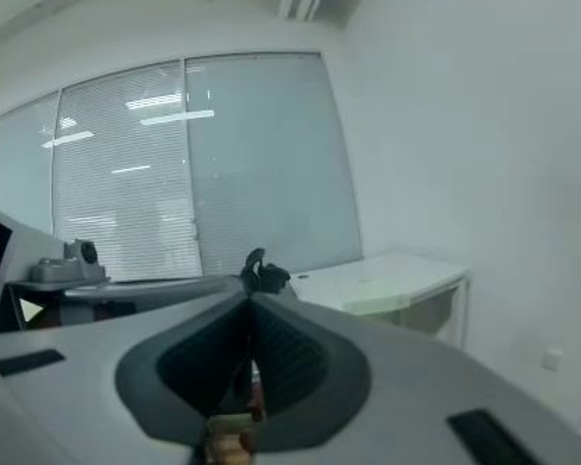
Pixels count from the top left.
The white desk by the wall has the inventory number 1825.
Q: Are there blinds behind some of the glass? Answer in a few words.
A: Yes, there are blinds.
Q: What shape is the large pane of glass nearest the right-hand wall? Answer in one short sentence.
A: It is roughly rectangular.
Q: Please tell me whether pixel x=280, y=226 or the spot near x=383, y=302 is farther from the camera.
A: pixel x=280, y=226
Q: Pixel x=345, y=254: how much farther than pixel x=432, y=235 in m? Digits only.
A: 0.27
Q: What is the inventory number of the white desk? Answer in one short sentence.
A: The white desk's inventory number is 1825.
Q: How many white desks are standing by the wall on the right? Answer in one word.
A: One
